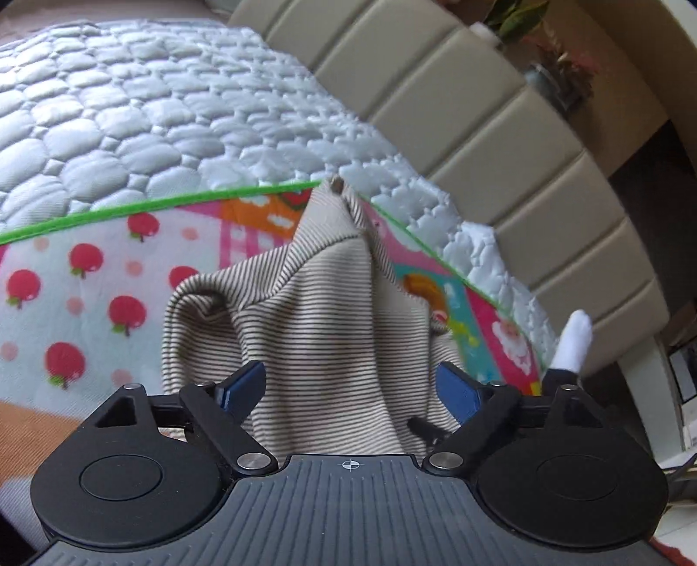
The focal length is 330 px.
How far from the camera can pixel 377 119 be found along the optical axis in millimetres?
658

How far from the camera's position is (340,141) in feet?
1.76

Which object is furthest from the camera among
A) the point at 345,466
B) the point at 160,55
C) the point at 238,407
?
the point at 160,55

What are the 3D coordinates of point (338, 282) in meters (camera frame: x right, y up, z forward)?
(-0.009, 0.005, 0.265)

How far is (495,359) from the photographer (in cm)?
44.7

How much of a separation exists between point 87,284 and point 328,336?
19.2cm

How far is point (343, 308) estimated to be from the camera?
25.9 centimetres

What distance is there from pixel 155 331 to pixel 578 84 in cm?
96.0

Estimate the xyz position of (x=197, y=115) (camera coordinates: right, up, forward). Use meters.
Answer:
(-0.204, 0.232, 0.358)

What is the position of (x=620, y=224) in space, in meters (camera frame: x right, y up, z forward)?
(0.613, 0.144, 0.540)

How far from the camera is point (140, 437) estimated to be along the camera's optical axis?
61 mm

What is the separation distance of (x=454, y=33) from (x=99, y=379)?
782 mm

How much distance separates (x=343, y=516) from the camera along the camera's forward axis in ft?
0.15

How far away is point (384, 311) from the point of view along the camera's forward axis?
1.023 feet

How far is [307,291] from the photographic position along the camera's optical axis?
25.3 centimetres

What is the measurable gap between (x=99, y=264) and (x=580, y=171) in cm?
79.6

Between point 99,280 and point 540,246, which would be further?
point 540,246

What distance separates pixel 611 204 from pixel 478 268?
368 millimetres

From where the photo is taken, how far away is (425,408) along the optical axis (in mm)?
296

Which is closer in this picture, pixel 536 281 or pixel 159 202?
pixel 159 202

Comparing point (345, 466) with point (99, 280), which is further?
point (99, 280)

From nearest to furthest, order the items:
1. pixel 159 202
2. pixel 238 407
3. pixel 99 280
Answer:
pixel 238 407 → pixel 99 280 → pixel 159 202

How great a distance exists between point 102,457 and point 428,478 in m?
0.07
